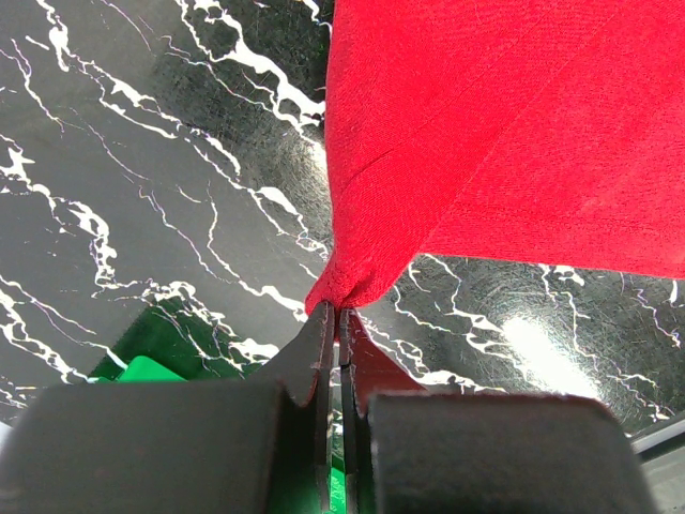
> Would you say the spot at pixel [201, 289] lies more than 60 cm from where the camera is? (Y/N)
N
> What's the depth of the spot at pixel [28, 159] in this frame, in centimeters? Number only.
25.0
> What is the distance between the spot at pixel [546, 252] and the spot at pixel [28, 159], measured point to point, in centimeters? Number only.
32.7
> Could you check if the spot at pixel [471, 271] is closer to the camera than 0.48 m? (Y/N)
Y
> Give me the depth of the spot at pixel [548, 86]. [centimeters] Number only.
21.7
